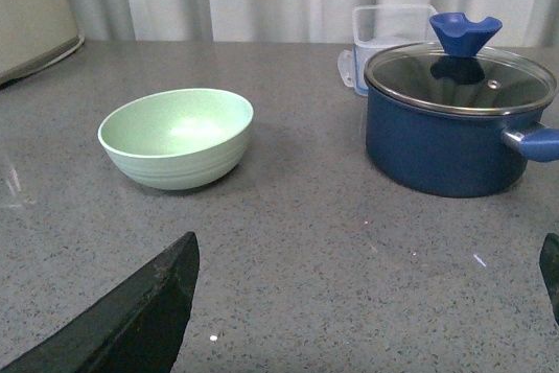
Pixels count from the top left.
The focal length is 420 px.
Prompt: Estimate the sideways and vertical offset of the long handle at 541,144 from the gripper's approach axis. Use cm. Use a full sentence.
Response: The alignment correction needed for the long handle at 541,144 in the gripper's own frame is 14.4 cm to the right and 7.4 cm down.

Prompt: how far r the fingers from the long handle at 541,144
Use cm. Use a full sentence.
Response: The gap from the gripper tips to the long handle at 541,144 is around 24.3 cm.

